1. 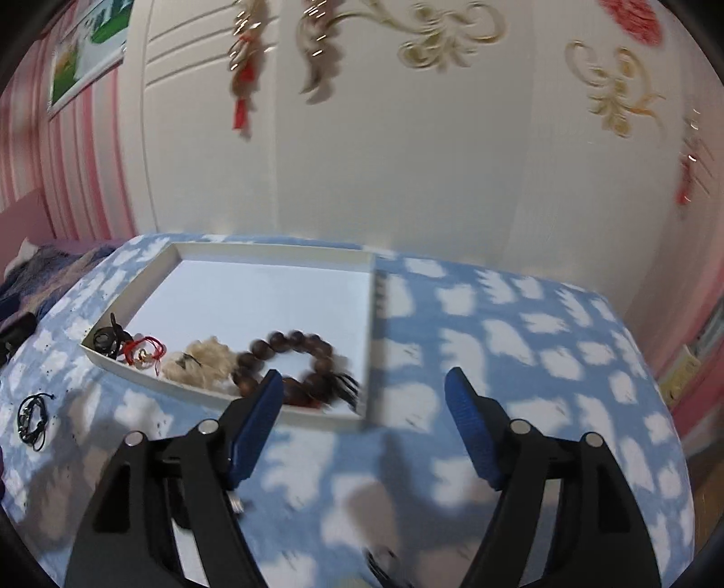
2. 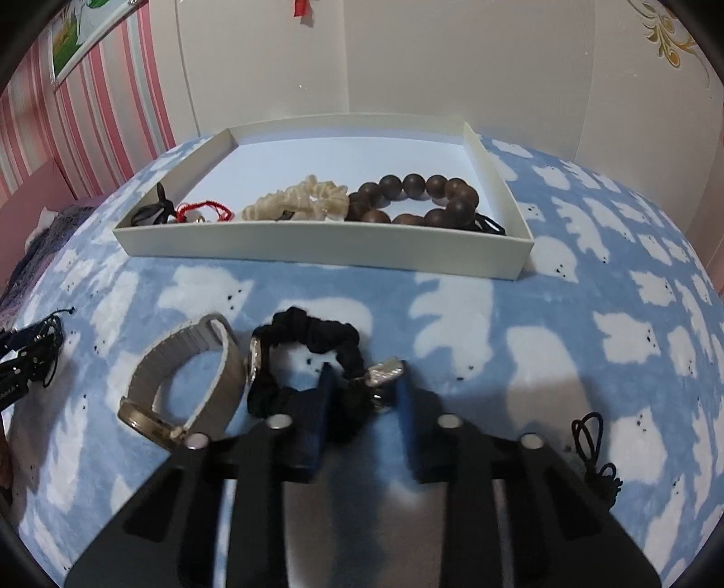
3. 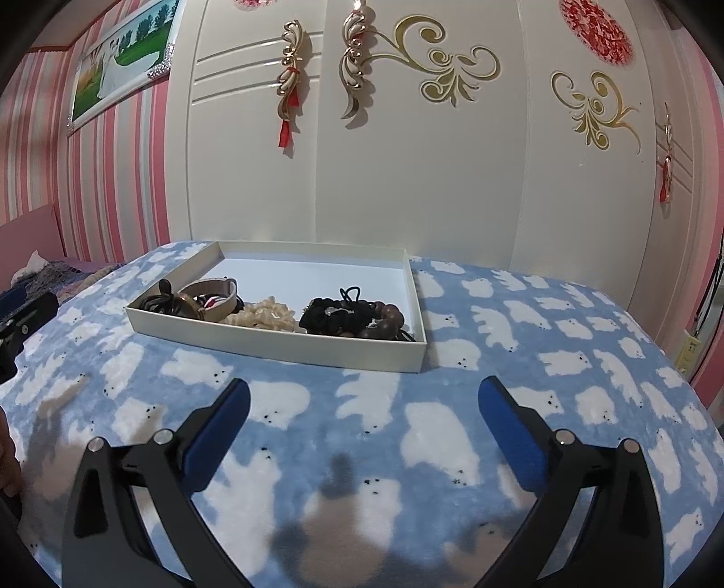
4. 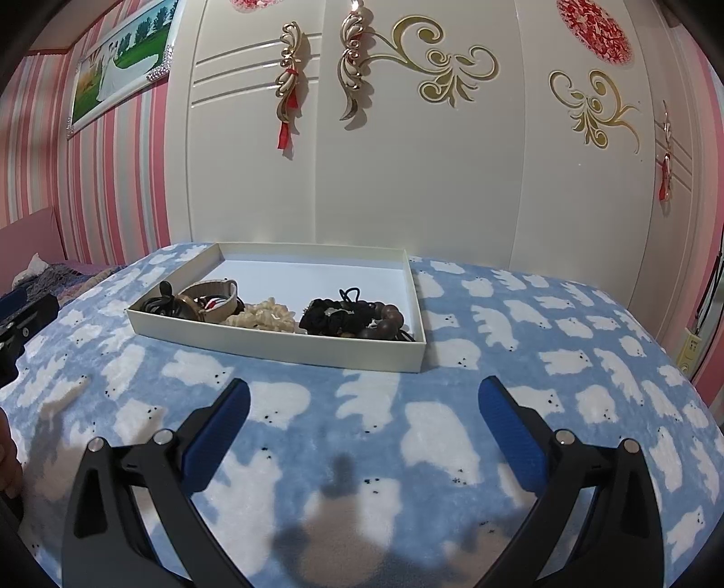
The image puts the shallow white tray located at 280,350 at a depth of 234 millimeters.
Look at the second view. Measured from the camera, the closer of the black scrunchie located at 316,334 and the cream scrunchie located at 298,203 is the black scrunchie.
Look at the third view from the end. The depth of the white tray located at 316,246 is 160 millimeters.
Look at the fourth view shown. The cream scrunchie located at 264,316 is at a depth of 247 millimeters.
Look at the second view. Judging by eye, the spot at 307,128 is 313 millimeters from the camera.
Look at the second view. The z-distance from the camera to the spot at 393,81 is 320 millimeters.
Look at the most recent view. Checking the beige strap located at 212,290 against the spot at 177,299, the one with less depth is the spot at 177,299.
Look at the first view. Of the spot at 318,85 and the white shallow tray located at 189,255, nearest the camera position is the spot at 318,85.
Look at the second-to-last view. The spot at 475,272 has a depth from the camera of 458 millimeters.
